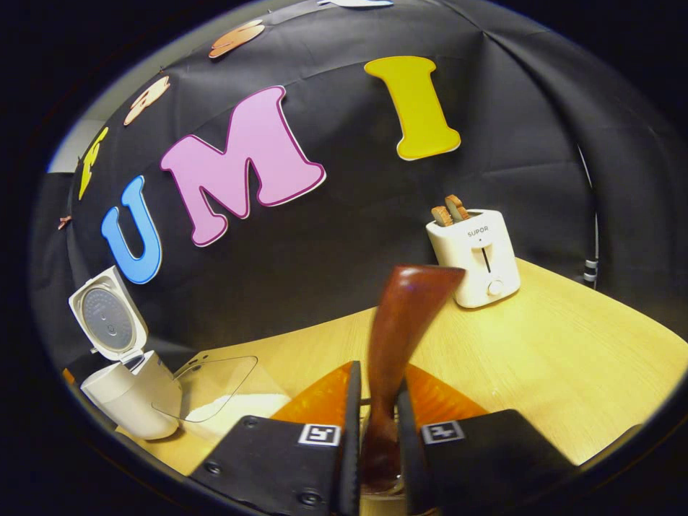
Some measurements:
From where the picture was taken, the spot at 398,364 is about 0.09 m away.
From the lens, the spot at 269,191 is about 0.45 m away.
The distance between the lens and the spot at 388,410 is 0.09 m.
